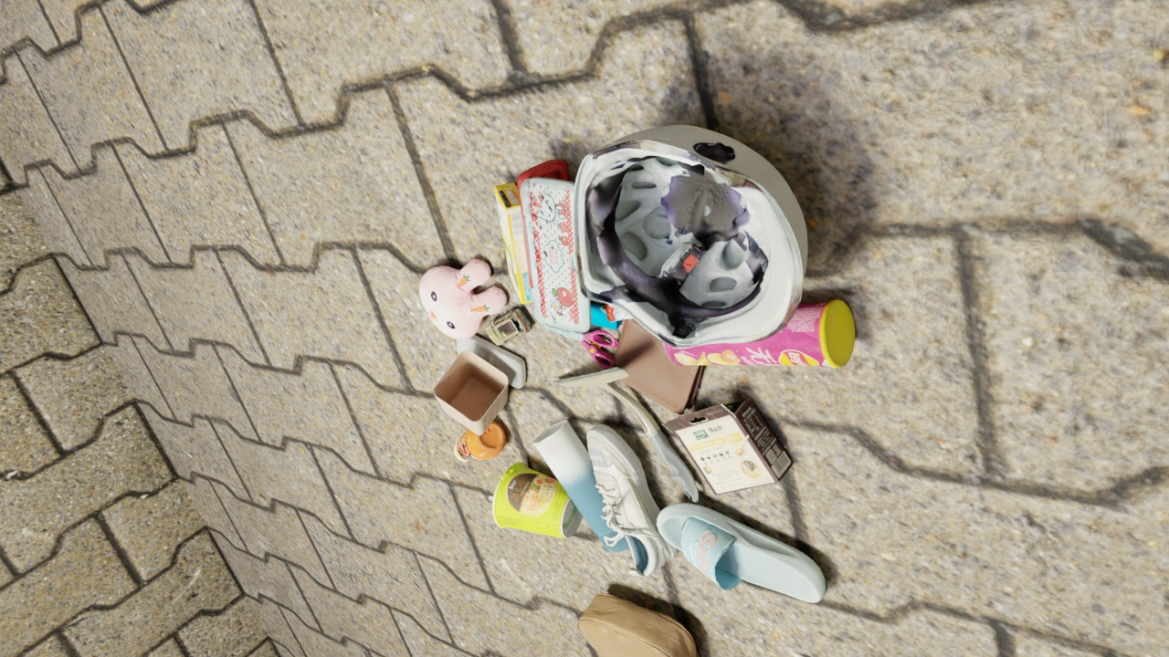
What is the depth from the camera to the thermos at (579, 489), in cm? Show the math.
Edge pixels: (547, 427), (627, 548)
Actual size across the view ≈ 22.4 cm
Apparent size = √((627 − 547)² + (548 − 427)²) = 145 px
Focal length ≈ 840 px
Distance from the camera = focal length × actual size / apparent size = 840 × 22.4 / 145 = 129.8 cm
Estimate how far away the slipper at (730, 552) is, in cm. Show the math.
Edge pixels: (656, 520), (823, 598)
Actual size across the view ≈ 25.1 cm
Apparent size = √((823 − 656)² + (598 − 520)²) = 184 px
Distance from the camera = focal length × actual size / apparent size = 840 × 25.1 / 184 = 114.6 cm
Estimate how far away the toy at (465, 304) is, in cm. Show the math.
Edge pixels: (433, 267), (474, 336)
Actual size across the view ≈ 12.1 cm
Apparent size = √((474 − 433)² + (336 − 267)²) = 80 px
Distance from the camera = focal length × actual size / apparent size = 840 × 12.1 / 80 = 127.0 cm
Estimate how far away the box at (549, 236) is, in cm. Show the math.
Edge pixels: (544, 162), (564, 334)
Actual size across the view ≈ 21.5 cm
Apparent size = √((564 − 544)² + (334 − 162)²) = 173 px
Distance from the camera = focal length × actual size / apparent size = 840 × 21.5 / 173 = 104.4 cm
